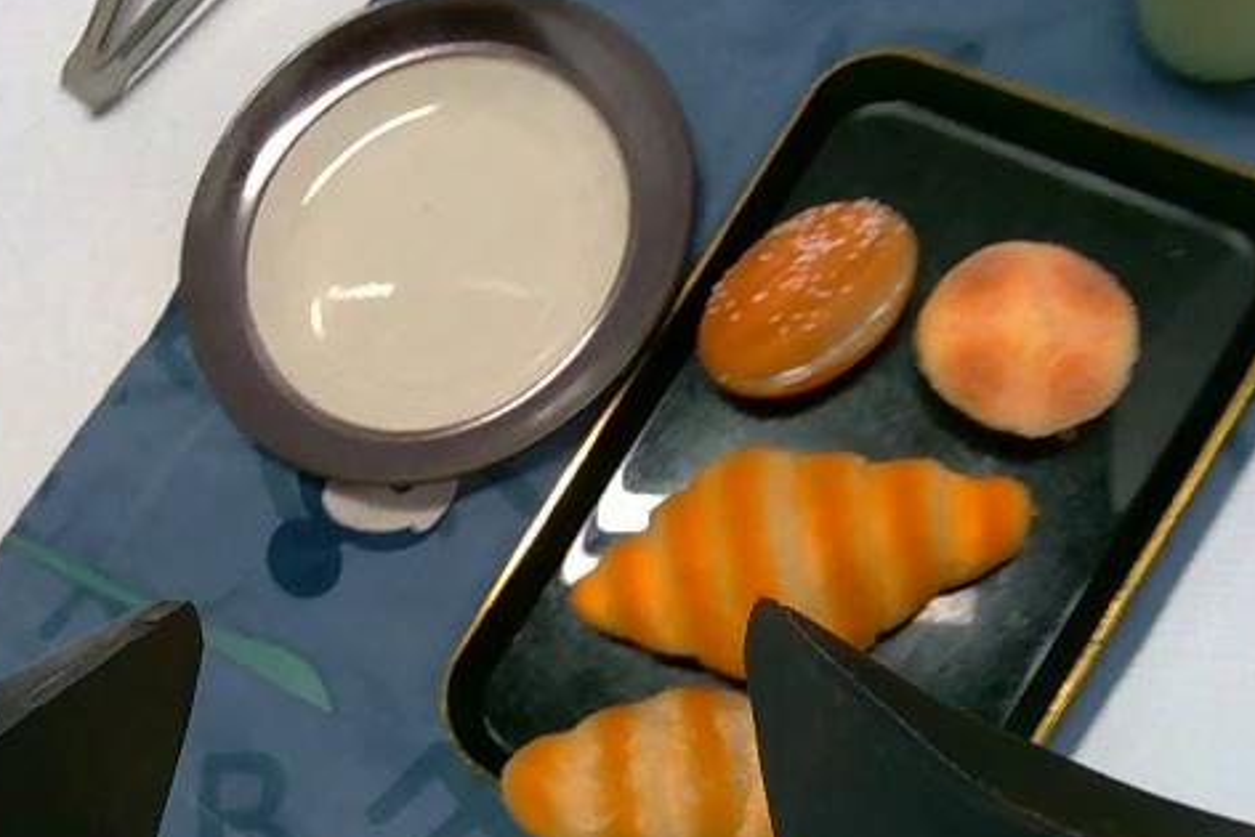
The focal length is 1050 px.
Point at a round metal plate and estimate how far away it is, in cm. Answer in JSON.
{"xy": [652, 123], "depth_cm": 41.0}
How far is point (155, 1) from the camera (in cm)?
52.4
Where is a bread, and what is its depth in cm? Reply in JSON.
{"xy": [806, 296], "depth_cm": 35.3}
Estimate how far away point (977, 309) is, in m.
0.345
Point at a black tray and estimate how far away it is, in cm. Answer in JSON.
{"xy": [1232, 229], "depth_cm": 36.0}
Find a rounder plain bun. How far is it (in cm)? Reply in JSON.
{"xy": [1027, 336], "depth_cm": 33.6}
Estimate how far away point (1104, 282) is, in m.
0.339
